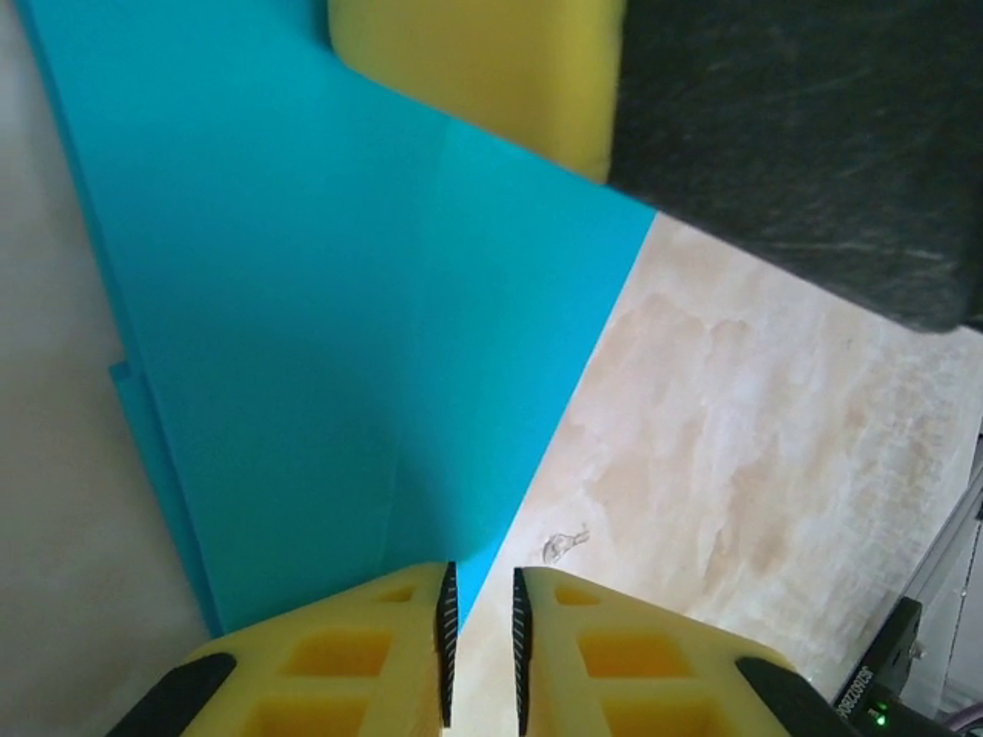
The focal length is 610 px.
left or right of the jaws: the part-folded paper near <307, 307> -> I'm going with left.
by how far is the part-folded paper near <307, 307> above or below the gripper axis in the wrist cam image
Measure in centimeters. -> 5 centimeters up in the wrist view.
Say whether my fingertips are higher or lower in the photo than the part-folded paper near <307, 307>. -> The fingertips are lower in the photo.
